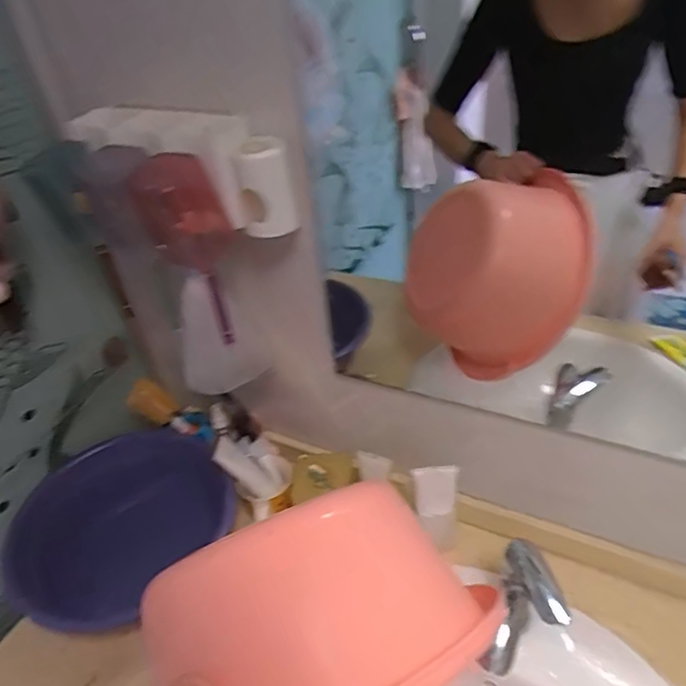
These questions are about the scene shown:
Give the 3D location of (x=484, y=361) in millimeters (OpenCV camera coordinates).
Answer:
(239, 31, 967)

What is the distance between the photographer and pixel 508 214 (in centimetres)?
86.6

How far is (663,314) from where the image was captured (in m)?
2.236

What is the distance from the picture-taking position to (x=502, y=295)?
0.897 metres

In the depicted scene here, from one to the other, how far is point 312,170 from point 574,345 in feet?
2.536

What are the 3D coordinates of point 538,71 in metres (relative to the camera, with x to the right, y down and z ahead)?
(0.370, -0.513, 1.077)

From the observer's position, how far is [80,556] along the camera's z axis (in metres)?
0.891

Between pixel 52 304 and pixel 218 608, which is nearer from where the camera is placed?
pixel 218 608

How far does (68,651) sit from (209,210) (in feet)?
2.057

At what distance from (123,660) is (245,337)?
1.497 ft

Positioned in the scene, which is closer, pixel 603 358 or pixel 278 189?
pixel 278 189

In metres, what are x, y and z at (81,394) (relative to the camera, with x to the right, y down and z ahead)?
(-0.418, 0.083, 0.912)

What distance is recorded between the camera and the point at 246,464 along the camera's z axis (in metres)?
0.882

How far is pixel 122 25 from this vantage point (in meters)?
0.495

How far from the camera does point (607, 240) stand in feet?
4.111

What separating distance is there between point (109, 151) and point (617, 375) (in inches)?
35.88

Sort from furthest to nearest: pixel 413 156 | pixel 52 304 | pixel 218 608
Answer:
pixel 413 156 → pixel 52 304 → pixel 218 608

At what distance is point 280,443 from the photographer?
92.6 centimetres

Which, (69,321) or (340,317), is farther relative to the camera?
(340,317)

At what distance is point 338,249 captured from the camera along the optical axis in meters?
1.718

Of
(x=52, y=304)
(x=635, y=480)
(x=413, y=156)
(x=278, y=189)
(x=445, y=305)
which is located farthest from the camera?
(x=413, y=156)

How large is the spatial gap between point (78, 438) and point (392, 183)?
50.16 inches

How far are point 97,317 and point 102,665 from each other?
496 millimetres
